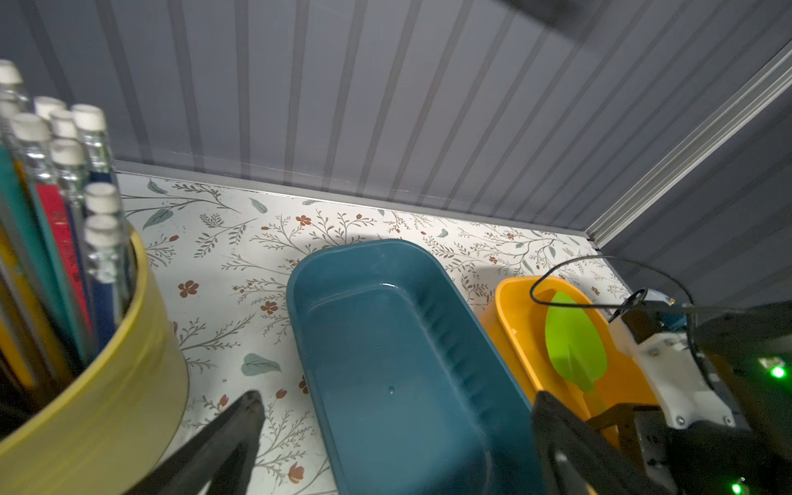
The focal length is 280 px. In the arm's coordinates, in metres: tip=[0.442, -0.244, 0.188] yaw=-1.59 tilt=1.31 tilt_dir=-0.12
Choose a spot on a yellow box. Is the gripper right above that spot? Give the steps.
Yellow box: pixel (95, 440)
Going straight down, the gripper lands at: (330, 469)
Error right in the image ≈ -0.095 m
Error up in the image ≈ -0.008 m (measured parallel to the ground, though from here the point appears above the landing spot)
Image right, in the arm's axes = (cos(yaw), sin(yaw)) = (cos(-1.59), sin(-1.59)) = (-0.019, -1.000)
Image up, in the arm's axes = (-sin(yaw), cos(yaw)) = (1.000, -0.019)
Move = error right × image right + error up × image up = -0.095 × (-0.019, -1.000) + (-0.008) × (1.000, -0.019) = (-0.006, 0.095) m
New position = tip + move = (0.442, -0.244) + (-0.006, 0.095) = (0.436, -0.149) m
Length of the move = √((-0.006)² + 0.095²) = 0.095 m
Lined up (within 0.02 m)? 0.095 ≥ 0.02, so no
